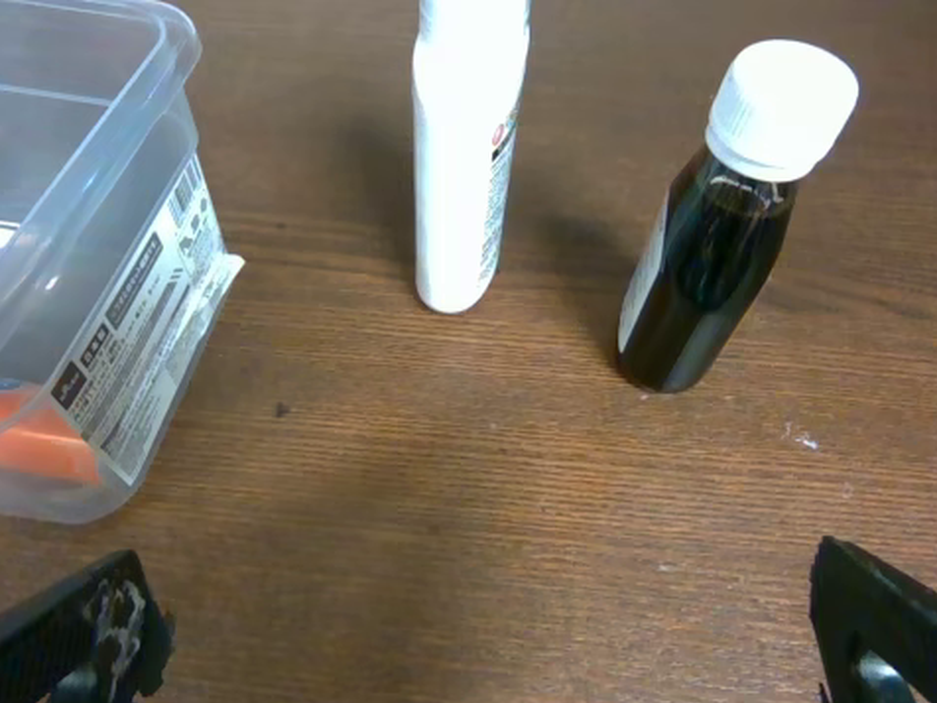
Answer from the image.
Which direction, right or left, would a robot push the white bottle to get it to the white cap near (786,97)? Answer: Right
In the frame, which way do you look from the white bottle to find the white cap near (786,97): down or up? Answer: Up
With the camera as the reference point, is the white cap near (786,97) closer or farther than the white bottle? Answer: Closer
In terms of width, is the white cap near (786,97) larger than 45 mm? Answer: No
